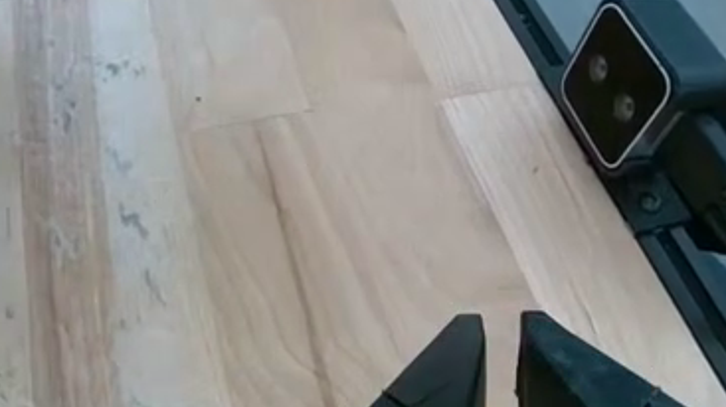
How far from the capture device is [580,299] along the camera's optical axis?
0.193 m

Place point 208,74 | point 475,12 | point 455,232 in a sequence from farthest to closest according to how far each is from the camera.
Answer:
point 475,12 > point 208,74 > point 455,232

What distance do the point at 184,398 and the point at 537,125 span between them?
150 millimetres

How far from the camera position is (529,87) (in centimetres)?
24.5

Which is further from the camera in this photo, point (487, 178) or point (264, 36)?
point (264, 36)

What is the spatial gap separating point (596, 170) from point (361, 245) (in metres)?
0.091

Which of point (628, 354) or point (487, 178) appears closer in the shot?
point (628, 354)

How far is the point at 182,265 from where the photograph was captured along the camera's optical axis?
19.4cm

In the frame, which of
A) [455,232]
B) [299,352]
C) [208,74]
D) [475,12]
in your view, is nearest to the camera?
[299,352]

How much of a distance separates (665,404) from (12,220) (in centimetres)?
19.1

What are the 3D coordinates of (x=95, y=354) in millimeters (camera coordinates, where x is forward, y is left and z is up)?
(177, 70, -40)

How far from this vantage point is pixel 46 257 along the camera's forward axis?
0.193m

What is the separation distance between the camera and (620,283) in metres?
0.197

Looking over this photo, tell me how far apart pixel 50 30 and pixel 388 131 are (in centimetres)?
12.8

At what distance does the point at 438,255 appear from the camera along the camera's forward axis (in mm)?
199

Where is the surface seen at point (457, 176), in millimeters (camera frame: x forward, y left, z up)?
(218, -33, 9)

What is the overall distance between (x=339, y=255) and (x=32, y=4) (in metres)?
0.155

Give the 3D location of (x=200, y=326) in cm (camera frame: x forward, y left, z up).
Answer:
(18.3, 4.4, -3.4)

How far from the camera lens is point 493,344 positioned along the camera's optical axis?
0.601 ft

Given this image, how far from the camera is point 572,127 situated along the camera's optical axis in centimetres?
23.4

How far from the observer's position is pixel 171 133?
0.222 m

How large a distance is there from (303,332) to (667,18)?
0.147 meters

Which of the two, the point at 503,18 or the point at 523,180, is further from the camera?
the point at 503,18
